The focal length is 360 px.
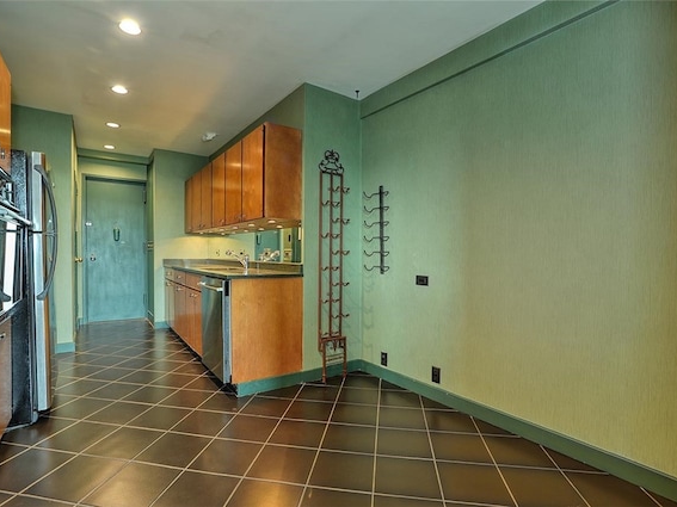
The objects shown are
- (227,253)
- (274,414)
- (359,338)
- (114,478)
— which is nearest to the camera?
(114,478)

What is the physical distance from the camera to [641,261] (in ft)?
5.88

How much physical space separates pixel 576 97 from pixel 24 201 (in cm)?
341

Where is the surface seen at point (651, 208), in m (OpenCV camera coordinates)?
(1.51, -0.22, 1.77)

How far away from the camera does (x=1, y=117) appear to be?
2.02 m

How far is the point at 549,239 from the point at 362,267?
168cm

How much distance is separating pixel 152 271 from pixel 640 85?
561 cm

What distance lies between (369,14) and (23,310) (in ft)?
9.56

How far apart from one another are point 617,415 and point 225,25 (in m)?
3.21

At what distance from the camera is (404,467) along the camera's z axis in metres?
1.90

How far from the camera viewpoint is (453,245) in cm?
266

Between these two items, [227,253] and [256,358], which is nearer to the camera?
[256,358]

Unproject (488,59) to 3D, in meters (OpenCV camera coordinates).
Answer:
(1.00, -1.30, 2.42)

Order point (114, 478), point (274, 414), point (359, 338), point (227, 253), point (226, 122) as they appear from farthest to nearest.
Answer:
1. point (227, 253)
2. point (226, 122)
3. point (359, 338)
4. point (274, 414)
5. point (114, 478)

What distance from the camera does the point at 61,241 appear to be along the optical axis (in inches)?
151

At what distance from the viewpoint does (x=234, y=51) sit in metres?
2.65

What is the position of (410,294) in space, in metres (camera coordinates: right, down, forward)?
(0.59, 0.34, 3.00)

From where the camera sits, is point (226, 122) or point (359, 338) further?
point (226, 122)

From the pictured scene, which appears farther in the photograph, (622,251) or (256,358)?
(256,358)

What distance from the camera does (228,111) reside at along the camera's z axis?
12.5ft

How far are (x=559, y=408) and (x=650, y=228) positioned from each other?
3.56 ft

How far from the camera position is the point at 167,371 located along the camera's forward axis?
11.0 ft

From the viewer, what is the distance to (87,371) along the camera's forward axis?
3300mm
